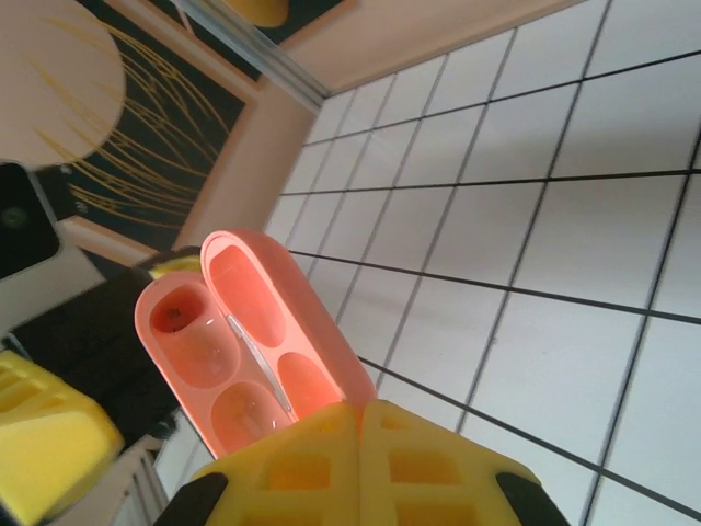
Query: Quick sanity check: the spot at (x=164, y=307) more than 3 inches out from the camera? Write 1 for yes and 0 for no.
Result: 1
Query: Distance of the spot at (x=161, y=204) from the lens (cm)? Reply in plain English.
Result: Looking through the camera, the spot at (x=161, y=204) is about 72.6 centimeters away.
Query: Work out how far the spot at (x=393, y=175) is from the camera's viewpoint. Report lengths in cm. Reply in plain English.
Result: In this image, the depth of the spot at (x=393, y=175) is roughly 53.5 centimeters.
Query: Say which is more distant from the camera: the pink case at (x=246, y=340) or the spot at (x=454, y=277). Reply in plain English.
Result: Between the pink case at (x=246, y=340) and the spot at (x=454, y=277), the object deeper in the scene is the spot at (x=454, y=277).
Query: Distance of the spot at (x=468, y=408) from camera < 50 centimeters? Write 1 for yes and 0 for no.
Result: 1
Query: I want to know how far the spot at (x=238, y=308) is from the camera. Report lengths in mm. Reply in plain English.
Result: In camera coordinates, the spot at (x=238, y=308) has a depth of 106 millimeters.
